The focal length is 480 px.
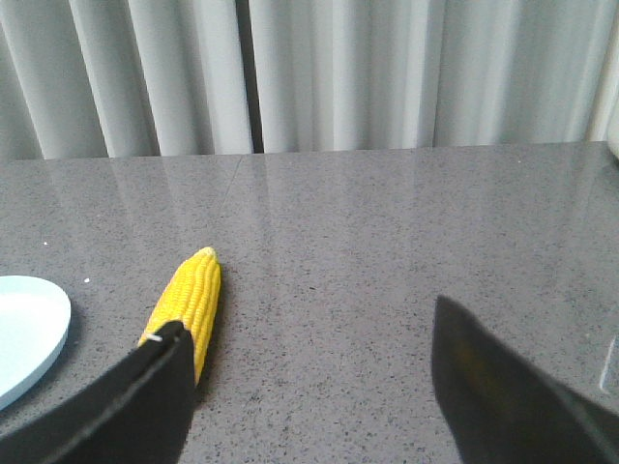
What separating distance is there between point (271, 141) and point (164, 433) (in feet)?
2.33

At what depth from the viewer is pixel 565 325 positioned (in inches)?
15.91

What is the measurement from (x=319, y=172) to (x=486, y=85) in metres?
0.29

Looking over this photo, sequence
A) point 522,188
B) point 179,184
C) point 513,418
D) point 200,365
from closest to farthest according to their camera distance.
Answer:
point 513,418
point 200,365
point 522,188
point 179,184

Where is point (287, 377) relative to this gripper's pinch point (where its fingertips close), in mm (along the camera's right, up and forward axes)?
(-17, -89, 251)

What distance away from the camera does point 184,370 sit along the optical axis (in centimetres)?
10.6

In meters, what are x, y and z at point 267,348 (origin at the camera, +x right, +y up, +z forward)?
(-0.032, -0.106, 0.395)

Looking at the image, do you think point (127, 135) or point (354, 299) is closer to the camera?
point (354, 299)

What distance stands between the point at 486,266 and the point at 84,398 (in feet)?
1.50

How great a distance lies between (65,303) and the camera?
427 mm

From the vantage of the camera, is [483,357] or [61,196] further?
[61,196]

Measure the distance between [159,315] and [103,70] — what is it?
1.656 feet

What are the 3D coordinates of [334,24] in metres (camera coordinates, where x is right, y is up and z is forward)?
(0.040, 0.282, 0.689)

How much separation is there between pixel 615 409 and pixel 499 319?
10.5cm

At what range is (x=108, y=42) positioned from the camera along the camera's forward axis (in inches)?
28.16

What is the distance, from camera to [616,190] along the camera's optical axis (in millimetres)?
607

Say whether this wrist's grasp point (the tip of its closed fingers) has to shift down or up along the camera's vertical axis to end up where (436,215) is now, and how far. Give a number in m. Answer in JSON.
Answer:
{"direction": "up", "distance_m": 0.039}

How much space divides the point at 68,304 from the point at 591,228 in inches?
21.29

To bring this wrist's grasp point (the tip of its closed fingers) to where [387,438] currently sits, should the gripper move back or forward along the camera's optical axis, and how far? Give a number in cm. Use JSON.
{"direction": "forward", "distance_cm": 20.3}

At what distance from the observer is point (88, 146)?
80.8cm

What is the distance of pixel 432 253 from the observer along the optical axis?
50.5 centimetres

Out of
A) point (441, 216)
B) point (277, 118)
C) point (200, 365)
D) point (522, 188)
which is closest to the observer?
point (200, 365)

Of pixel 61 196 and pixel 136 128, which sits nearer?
pixel 61 196

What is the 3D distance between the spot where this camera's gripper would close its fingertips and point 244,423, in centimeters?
24.8

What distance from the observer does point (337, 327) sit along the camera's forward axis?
0.41 meters

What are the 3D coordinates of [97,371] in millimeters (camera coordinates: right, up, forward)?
(-166, -120, 381)

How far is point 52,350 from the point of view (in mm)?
376
